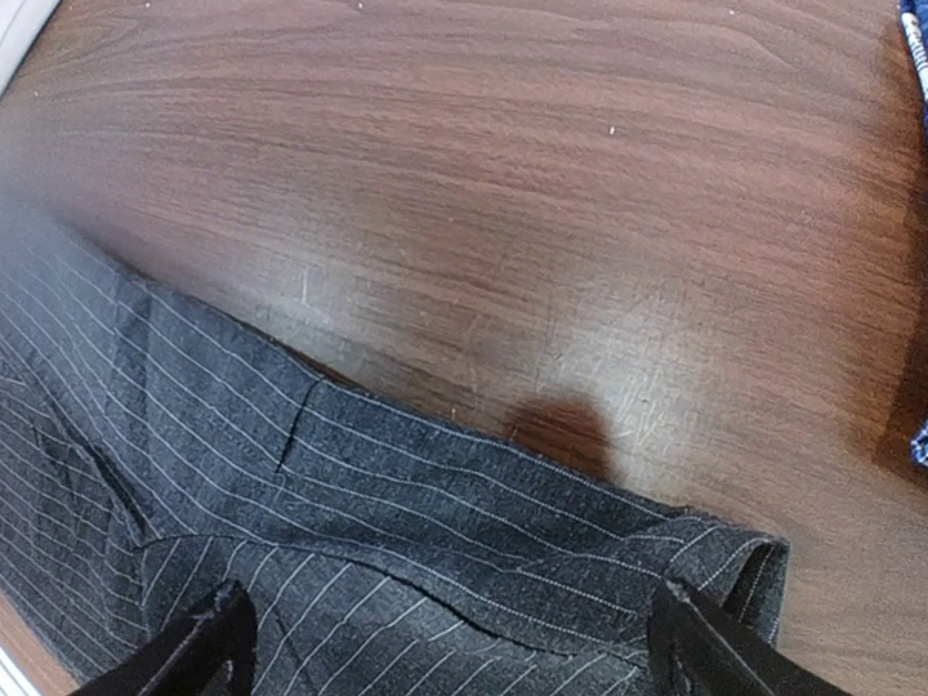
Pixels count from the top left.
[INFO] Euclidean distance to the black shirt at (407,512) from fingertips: 8.0 cm.
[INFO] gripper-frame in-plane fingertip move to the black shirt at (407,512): Left: 1.4 cm, then down: 3.6 cm.
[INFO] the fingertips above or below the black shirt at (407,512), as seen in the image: Below.
